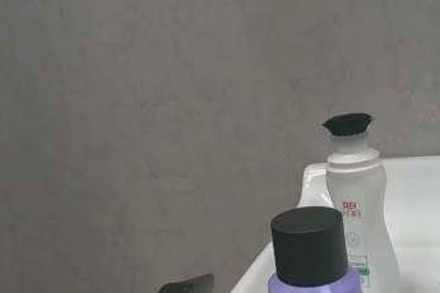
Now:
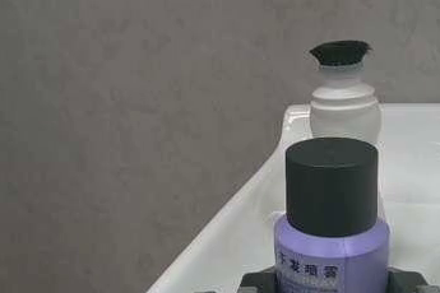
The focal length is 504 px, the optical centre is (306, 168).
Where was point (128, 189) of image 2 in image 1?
[164, 247]
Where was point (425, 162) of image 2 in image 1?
[432, 209]
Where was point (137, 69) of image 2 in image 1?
[170, 140]
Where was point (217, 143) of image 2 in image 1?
[244, 201]
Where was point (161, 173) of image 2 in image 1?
[193, 232]
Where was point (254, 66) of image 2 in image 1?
[274, 132]
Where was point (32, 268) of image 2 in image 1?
out of view
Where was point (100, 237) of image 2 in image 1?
out of view
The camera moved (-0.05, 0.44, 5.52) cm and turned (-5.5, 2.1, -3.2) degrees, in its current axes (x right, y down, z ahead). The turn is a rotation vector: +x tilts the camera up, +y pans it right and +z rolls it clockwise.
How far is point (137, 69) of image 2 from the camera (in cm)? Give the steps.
In image 1: (170, 140)
Lens distortion: small
Without the rotation = (170, 140) rotated by (5.5, -2.1, 3.2) degrees = (152, 82)
Shift in x = 152 - 137 = 15 px
Pixels from centre = 152 - 306 = -154 px
Depth = (focal length · move right - pixels from centre · move ahead) / shift = (504 · (-0.05) - (-154) · 5.52) / 15 = (-25.2 - (-850.08)) / 15 = 824.88 / 15 = 55.0 cm
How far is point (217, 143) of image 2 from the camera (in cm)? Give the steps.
In image 1: (244, 201)
Lens distortion: small
Without the rotation = (244, 201) rotated by (5.5, -2.1, 3.2) degrees = (225, 149)
Shift in x = 225 - 217 = 8 px, too small to triangulate
Estimated depth ≈ 55.8 cm
